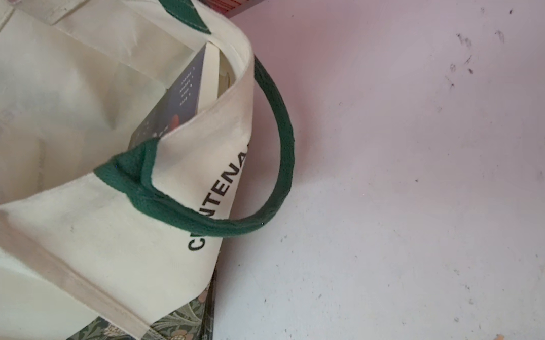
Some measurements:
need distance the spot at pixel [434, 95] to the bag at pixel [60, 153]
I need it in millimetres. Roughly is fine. about 390 mm
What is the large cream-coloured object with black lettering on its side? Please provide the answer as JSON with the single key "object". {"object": "tote bag"}
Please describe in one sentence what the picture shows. A cream tote bag with green trim and black lettering holds a grey item resembling a book and rests beside a pale, marked surface, with a floral-patterned item beneath it.
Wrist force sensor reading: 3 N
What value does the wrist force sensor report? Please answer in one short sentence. The wrist force sensor reports 3 N.
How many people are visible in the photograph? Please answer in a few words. No people are visible.
